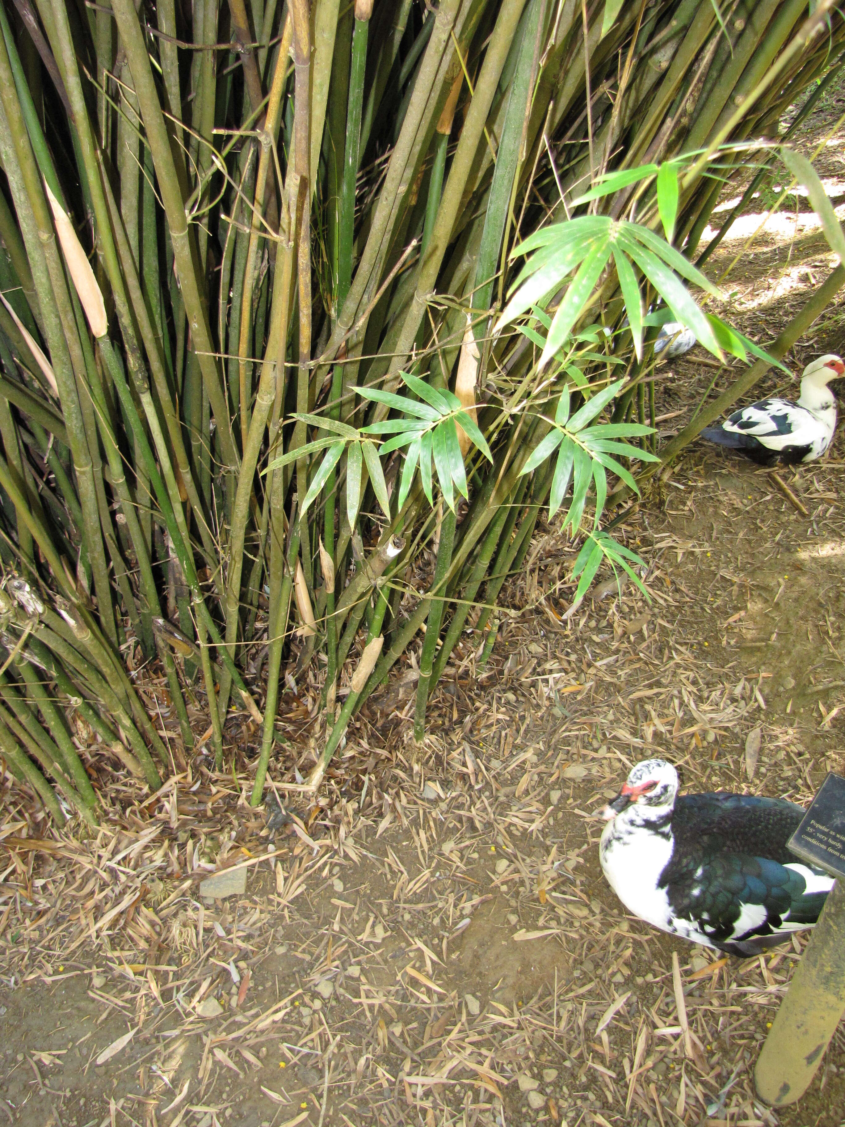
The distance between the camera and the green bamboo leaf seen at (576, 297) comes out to 0.93 meters.
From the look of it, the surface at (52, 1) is 1.19 meters from the camera.
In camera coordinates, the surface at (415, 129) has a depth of 1.31 meters.
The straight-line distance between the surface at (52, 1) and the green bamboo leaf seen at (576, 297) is 0.83 meters.
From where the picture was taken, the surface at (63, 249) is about 1.35 meters away.
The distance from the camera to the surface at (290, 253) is 1.30 meters.
